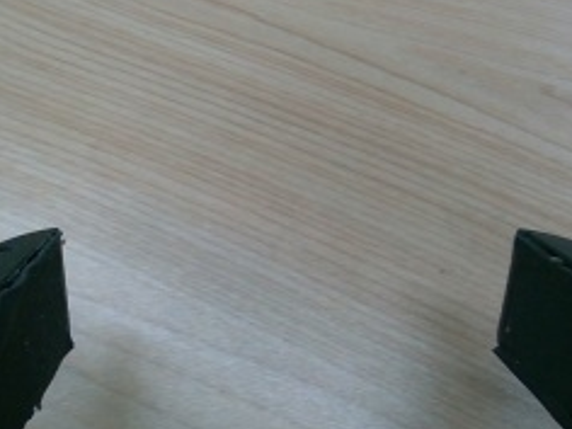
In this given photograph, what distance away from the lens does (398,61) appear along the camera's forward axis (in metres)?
0.154

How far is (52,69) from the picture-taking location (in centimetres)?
14.7

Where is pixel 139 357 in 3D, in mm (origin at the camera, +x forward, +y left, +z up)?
(111, 32, -31)

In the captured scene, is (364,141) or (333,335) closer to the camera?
(333,335)

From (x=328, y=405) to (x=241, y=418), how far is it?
18mm

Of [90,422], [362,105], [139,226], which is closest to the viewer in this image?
[90,422]

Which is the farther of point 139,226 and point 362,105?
point 362,105

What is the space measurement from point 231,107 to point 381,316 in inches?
2.66

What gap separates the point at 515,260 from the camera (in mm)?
91

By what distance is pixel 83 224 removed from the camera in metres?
0.125

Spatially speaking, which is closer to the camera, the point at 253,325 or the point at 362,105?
the point at 253,325

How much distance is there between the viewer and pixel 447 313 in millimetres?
120

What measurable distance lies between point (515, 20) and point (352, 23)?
4.8 cm

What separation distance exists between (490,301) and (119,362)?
3.28 inches

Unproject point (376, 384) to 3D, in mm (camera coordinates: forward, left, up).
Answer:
(113, -19, -36)

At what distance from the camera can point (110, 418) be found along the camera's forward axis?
0.105 meters

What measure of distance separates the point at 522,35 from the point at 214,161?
9.9 cm

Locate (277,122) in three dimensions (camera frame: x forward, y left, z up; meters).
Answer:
(0.142, 0.003, 0.025)

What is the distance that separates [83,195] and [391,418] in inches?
3.47

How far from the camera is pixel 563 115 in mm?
148

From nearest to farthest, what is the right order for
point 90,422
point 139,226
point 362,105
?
point 90,422
point 139,226
point 362,105

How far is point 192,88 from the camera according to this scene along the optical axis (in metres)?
0.146

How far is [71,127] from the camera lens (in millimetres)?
138
